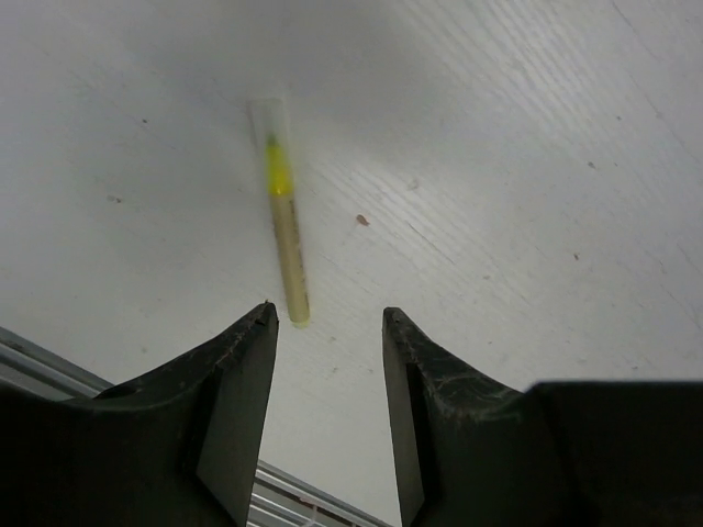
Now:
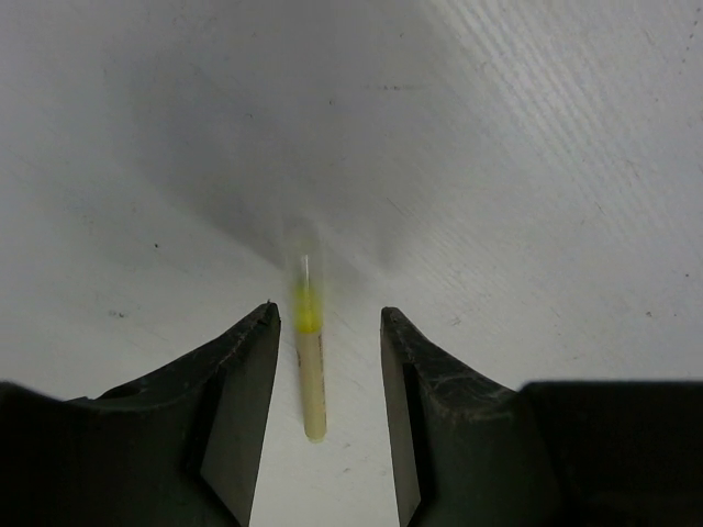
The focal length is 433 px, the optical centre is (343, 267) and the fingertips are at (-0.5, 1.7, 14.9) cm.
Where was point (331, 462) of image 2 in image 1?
[318, 358]
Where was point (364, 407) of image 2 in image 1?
[341, 289]
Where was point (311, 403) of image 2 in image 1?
[290, 278]
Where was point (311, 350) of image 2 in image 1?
[284, 217]
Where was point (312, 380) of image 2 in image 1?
[288, 251]
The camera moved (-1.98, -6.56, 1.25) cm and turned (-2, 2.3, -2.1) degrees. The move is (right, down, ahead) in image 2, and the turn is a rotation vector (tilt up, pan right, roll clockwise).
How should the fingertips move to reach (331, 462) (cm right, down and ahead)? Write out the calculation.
In image 1: (318, 358)
Lens distortion: small
With the camera's turn undone = (318, 358) rotated by (2, -2.3, 2.1) degrees = (298, 341)
Parallax in y = 341 - 462 = -121 px
Pixels from centre = 341 - 267 = 74 px
Depth = (focal length × move down - pixels from centre × move ahead) / parallax = (433 × (-6.56) - 74 × 1.25) / (-121) = (-2840.48 - 92.5) / (-121) = -2932.98 / (-121) = 24.2 cm
Right of the camera = (x - centre x) × depth / focal length = (331 - 343) × 24.2 / 433 = -0.7 cm
Down from the camera = (y - centre y) × depth / focal length = (462 - 267) × 24.2 / 433 = 10.9 cm
From the fingertips = (right, down, depth) - fingertips = (-0.7, 10.9, 24.2) - (-0.5, 1.7, 14.9) = (-0.2, 9.2, 9.3) cm
Between the fingers? no
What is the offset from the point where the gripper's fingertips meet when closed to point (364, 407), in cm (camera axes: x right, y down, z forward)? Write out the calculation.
In image 1: (341, 289)
Lens distortion: small
With the camera's turn undone = (341, 289) rotated by (2, -2.3, 2.1) degrees = (323, 273)
Parallax in y = 273 - 407 = -134 px
Pixels from centre = 273 - 267 = 6 px
Depth = (focal length × move down - pixels from centre × move ahead) / parallax = (433 × (-6.56) - 6 × 1.25) / (-134) = (-2840.48 - 7.5) / (-134) = -2847.98 / (-134) = 21.3 cm
Right of the camera = (x - centre x) × depth / focal length = (364 - 343) × 21.3 / 433 = 1.0 cm
Down from the camera = (y - centre y) × depth / focal length = (407 - 267) × 21.3 / 433 = 6.9 cm
From the fingertips = (right, down, depth) - fingertips = (1.0, 6.9, 21.3) - (-0.5, 1.7, 14.9) = (1.5, 5.2, 6.4) cm
Between the fingers? no
